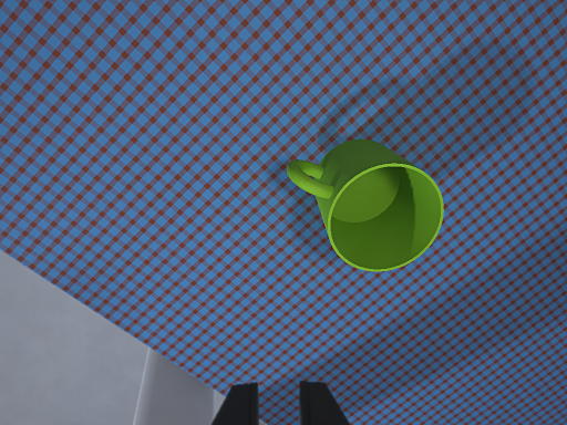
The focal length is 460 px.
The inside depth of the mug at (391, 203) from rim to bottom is 69mm.
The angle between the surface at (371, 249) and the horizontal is 87 degrees.
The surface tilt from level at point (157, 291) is 0 degrees.
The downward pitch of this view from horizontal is 64 degrees.
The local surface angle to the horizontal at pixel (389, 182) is 0 degrees.
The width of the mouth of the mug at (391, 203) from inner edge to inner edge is 77mm.
